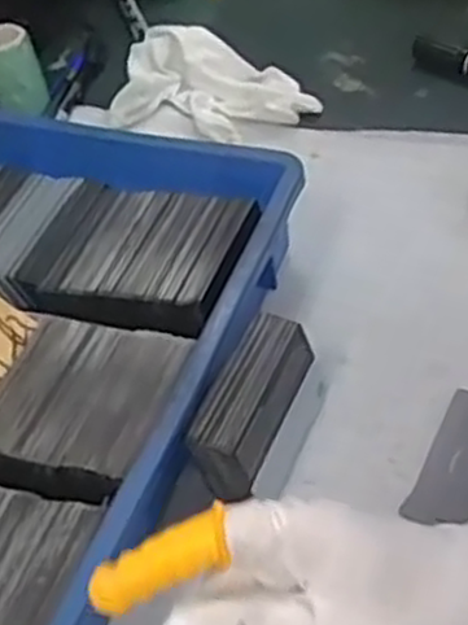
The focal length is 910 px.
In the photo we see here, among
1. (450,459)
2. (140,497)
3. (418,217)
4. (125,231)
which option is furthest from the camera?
(418,217)

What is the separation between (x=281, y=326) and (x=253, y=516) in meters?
0.168

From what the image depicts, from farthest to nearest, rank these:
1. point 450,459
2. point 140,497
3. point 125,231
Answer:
point 125,231 → point 450,459 → point 140,497

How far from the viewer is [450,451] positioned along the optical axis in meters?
0.452

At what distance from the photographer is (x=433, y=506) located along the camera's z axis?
0.436 meters

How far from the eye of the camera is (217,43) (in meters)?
0.678

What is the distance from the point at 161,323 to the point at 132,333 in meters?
0.015

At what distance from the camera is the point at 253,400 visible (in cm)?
43.6

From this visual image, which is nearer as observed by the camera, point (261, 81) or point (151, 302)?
point (151, 302)

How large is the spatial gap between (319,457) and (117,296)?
0.135 m

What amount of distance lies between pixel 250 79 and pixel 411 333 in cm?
26.4

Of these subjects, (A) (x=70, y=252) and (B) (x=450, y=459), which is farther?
(A) (x=70, y=252)

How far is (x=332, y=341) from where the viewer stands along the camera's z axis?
0.508 metres

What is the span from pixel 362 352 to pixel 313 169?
17.3cm

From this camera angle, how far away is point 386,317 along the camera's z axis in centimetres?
52.3

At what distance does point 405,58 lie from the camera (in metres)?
0.703

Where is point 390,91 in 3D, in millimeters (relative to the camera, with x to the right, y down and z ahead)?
(117, -165, 678)

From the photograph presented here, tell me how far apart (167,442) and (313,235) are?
218 mm

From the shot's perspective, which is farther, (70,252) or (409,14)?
(409,14)

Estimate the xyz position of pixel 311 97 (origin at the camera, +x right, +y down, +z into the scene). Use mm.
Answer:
(57, -157, 671)

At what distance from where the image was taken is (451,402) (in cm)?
47.2

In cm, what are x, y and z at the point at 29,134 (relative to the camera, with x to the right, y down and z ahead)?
(-12.6, -11.0, 58.6)

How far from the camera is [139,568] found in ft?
1.025
